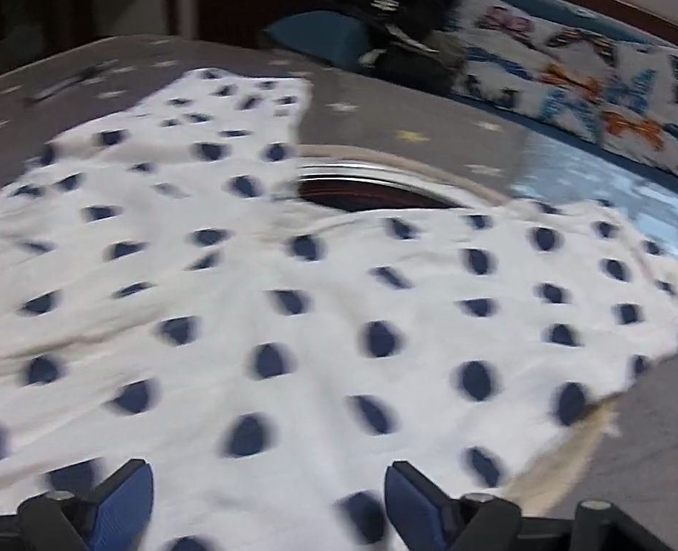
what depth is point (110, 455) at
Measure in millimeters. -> Close to 172 millimeters.
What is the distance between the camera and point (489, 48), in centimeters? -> About 169.5 centimeters from the camera.
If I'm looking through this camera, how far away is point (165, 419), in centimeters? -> 19.3 centimeters, roughly.
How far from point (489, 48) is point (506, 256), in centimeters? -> I'd say 162.2 centimeters.
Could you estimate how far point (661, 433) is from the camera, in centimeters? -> Around 23.4 centimeters.
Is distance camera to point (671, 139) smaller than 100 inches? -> yes
